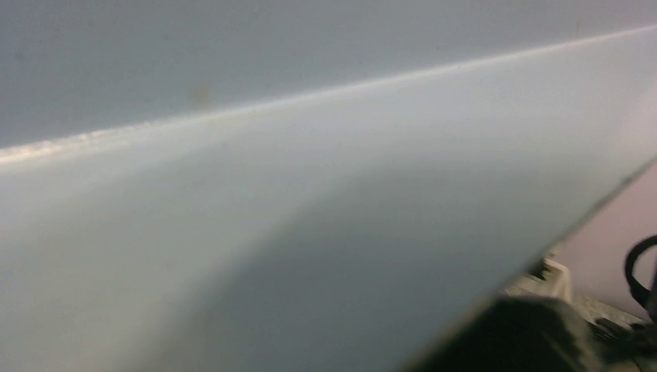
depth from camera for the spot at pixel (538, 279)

0.232 m

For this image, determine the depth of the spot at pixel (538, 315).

0.033 m

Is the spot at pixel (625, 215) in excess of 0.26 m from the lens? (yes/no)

Yes

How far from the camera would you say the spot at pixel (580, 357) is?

0.031 m

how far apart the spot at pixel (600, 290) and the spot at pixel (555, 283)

0.548 m

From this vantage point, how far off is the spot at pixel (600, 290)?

0.631 m

